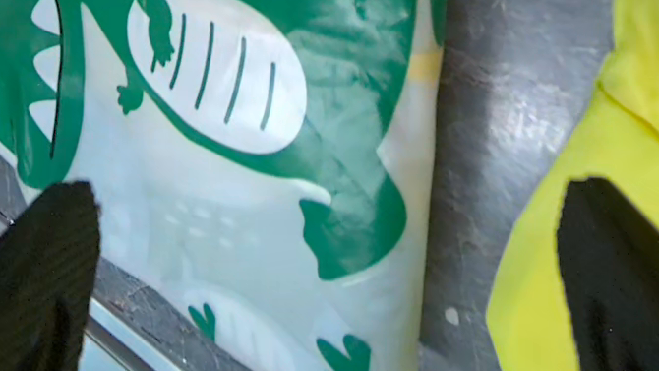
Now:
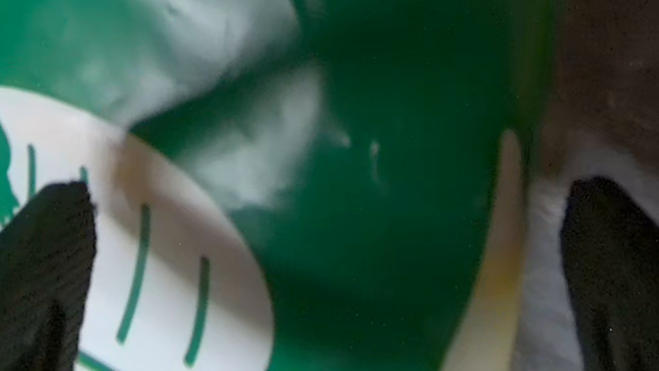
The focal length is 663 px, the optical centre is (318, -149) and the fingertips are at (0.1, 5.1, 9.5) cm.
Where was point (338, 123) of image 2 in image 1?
out of view
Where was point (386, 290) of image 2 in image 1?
[362, 74]
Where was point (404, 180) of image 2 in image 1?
[372, 13]
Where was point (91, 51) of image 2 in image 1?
out of view
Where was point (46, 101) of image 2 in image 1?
out of view
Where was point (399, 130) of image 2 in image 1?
out of view
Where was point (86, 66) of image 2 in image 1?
out of view
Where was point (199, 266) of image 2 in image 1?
[270, 68]
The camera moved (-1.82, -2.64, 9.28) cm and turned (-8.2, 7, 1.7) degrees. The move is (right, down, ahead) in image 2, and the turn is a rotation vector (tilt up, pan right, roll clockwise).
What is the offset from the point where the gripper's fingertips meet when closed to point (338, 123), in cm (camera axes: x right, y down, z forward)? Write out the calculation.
In image 1: out of view, so can't triangulate
Estimated depth ~ 8.7 cm
Right of the camera ~ 0.3 cm
Down from the camera ~ 3.3 cm
Offset = (right, down, depth) - fingertips = (0.3, 3.3, 8.7) - (0.1, 5.1, 9.5) = (0.2, -1.8, -0.8) cm
If I closed now, would that point be between the fingertips? no
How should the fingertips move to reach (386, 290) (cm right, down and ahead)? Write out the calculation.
In image 1: (362, 74)
Lens distortion: small
With the camera's turn undone = (362, 74) rotated by (8.2, -7, -1.7) degrees = (286, -28)
Disparity in y = -28 - 290 = -318 px
Pixels from centre = -28 - (-149) = 121 px
Depth = (focal length * move down - pixels from centre * move ahead) / disparity = (663 * (-2.64) - 121 * 9.28) / (-318) = (-1750.32 - 1122.88) / (-318) = -2873.2 / (-318) = 9.0 cm
Right of the camera ~ 0.9 cm
Down from the camera ~ 5.6 cm
Offset = (right, down, depth) - fingertips = (0.9, 5.6, 9.0) - (0.1, 5.1, 9.5) = (0.8, 0.5, -0.5) cm
If I closed now, would that point be between the fingertips? yes
